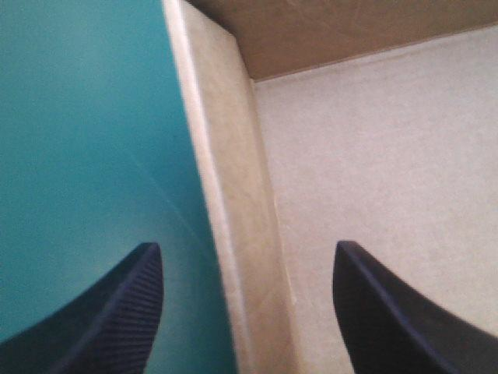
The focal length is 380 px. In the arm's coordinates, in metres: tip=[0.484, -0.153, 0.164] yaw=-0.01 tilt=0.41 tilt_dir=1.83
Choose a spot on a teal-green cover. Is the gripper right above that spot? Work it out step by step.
Teal-green cover: at (99, 177)
Where the gripper would land: (265, 233)
Error right in the picture ≈ -0.089 m
Error up in the picture ≈ 0.031 m
Picture right, in the arm's axes = (cos(yaw), sin(yaw)) = (cos(-0.01), sin(-0.01)) = (1.000, -0.010)
Picture up, in the arm's axes = (-sin(yaw), cos(yaw)) = (0.010, 1.000)
Move = error right * picture right + error up * picture up = -0.089 * (1.000, -0.010) + 0.031 * (0.010, 1.000) = (-0.089, 0.032) m
Goal = tip + move = (0.484, -0.153) + (-0.089, 0.032) = (0.395, -0.121) m
Distance to move = sqrt((-0.089)^2 + 0.032^2) = 0.095 m
Lined up (within 0.02 m)? 0.095 >= 0.02, so no
